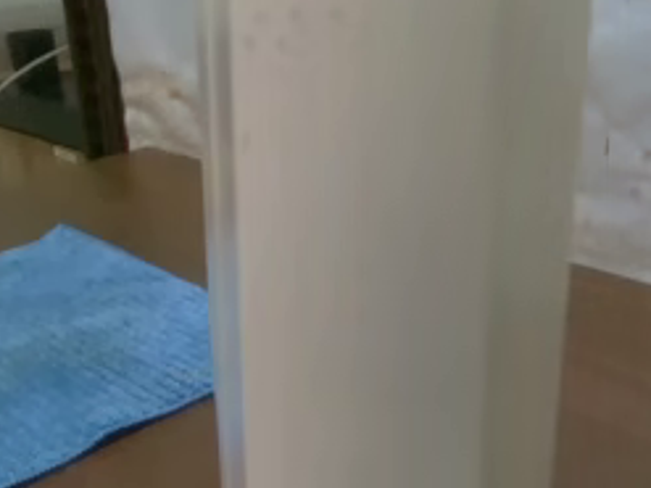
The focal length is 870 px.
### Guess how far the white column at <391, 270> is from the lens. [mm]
52 millimeters or so.

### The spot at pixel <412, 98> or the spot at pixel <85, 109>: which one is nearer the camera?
The spot at pixel <412, 98>, by the look of it.

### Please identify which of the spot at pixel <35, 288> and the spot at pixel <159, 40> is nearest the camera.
I'd say the spot at pixel <35, 288>.

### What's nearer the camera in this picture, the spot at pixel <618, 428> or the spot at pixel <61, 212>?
That would be the spot at pixel <618, 428>.

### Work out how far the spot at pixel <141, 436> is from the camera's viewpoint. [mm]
It's about 414 millimeters away.

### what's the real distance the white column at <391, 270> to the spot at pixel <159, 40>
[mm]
I get 870 millimeters.

